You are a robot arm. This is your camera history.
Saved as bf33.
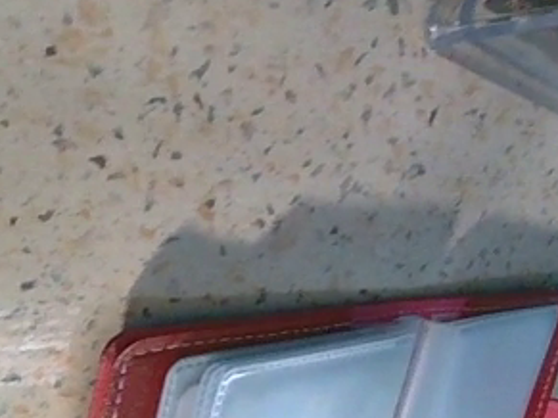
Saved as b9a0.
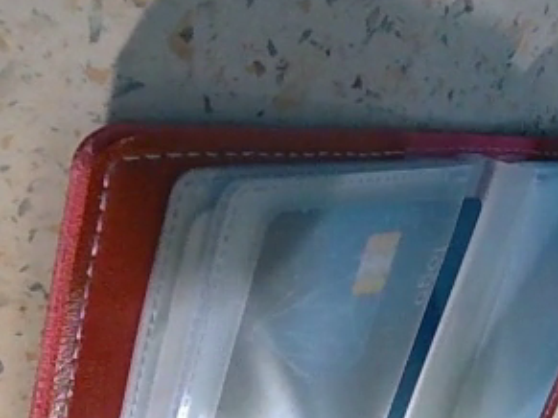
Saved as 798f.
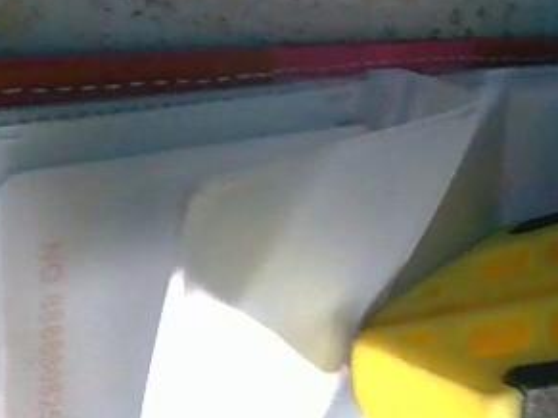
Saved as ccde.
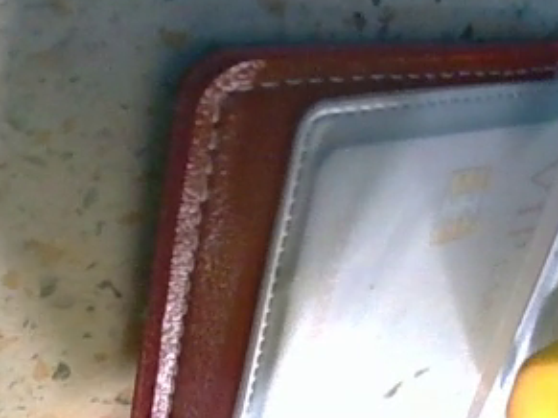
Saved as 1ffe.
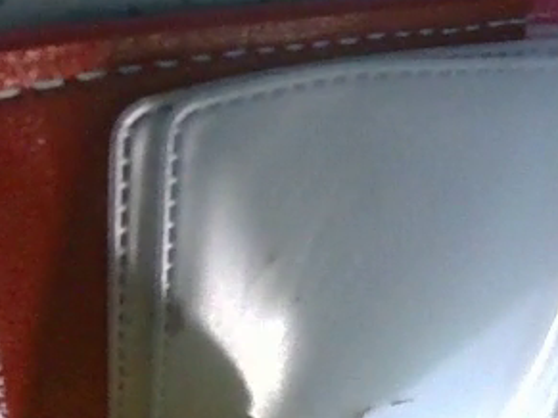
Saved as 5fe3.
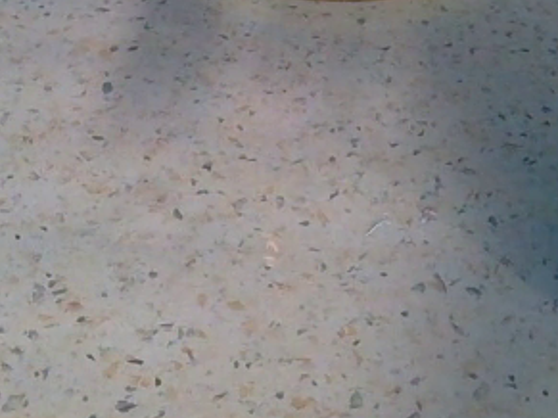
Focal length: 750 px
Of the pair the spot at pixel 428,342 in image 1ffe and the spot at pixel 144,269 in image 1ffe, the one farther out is the spot at pixel 428,342 in image 1ffe.
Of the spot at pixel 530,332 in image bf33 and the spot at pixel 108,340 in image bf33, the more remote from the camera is the spot at pixel 530,332 in image bf33.
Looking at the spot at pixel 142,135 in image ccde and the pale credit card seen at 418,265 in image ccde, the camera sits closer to the spot at pixel 142,135 in image ccde.
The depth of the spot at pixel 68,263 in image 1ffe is 6 centimeters.
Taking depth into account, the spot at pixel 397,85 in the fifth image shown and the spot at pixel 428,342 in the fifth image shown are 4 centimeters apart.
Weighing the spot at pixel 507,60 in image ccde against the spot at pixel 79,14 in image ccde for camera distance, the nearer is the spot at pixel 79,14 in image ccde.
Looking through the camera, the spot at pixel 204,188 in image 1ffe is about 6 centimeters away.
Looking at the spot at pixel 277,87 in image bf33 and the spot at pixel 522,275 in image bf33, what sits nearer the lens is the spot at pixel 277,87 in image bf33.
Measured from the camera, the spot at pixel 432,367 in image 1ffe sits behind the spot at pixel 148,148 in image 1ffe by 4 centimeters.
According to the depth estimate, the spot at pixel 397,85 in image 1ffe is 7 centimeters from the camera.
